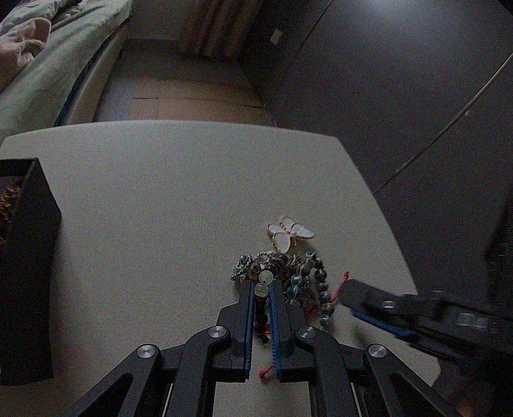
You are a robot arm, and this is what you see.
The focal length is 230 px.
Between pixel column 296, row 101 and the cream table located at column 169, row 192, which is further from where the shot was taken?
pixel column 296, row 101
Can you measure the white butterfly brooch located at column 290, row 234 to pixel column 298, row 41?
about 1073mm
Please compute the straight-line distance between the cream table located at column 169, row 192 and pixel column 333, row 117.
about 748mm
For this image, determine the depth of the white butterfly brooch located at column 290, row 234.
about 184mm
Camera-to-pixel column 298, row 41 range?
about 861mm
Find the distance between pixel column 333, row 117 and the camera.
about 752mm
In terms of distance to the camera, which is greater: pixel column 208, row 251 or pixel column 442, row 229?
pixel column 442, row 229
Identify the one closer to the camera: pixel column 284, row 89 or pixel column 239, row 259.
pixel column 239, row 259
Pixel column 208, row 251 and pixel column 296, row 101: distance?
about 943mm
